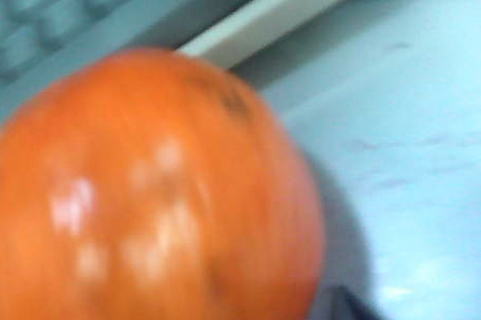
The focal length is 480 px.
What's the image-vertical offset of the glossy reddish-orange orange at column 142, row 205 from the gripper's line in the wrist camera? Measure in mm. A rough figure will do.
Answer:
Up: 27 mm.
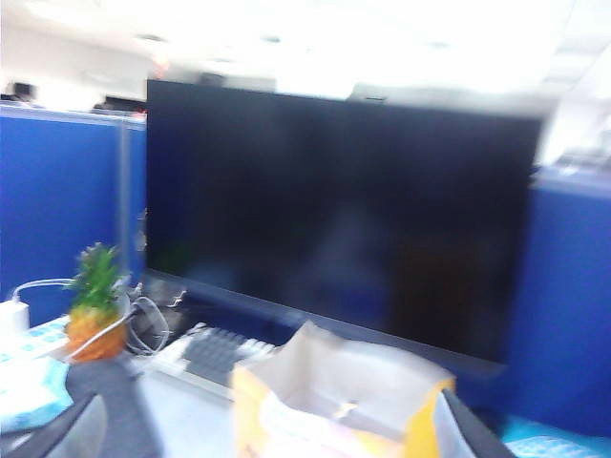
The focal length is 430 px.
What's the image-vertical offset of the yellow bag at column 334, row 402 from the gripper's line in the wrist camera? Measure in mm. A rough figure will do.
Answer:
Down: 276 mm.
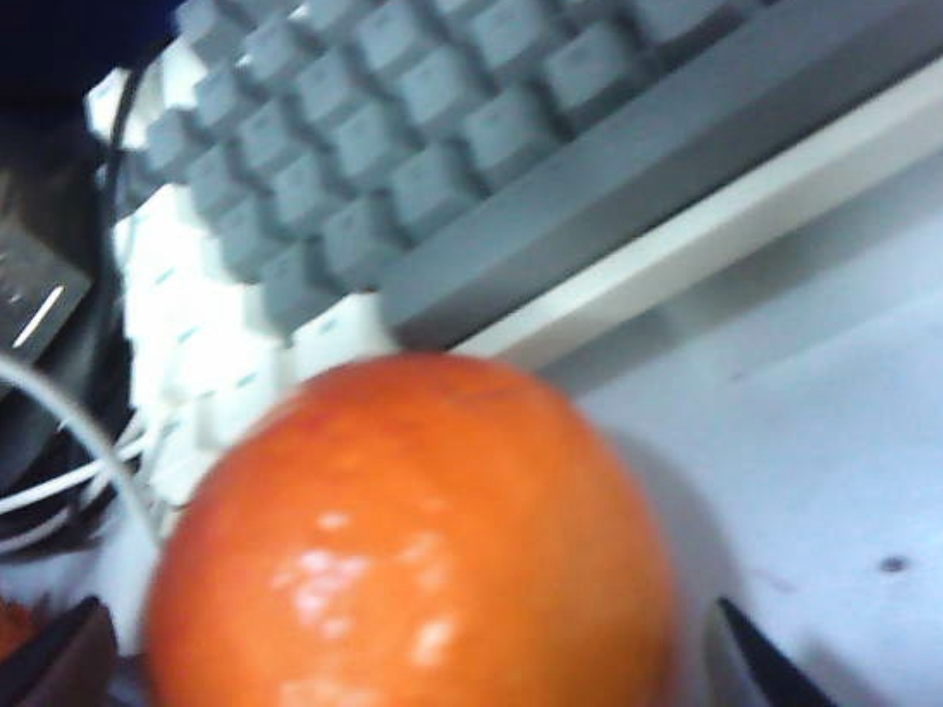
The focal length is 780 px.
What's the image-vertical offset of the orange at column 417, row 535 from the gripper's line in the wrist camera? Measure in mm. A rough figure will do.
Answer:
Up: 16 mm.
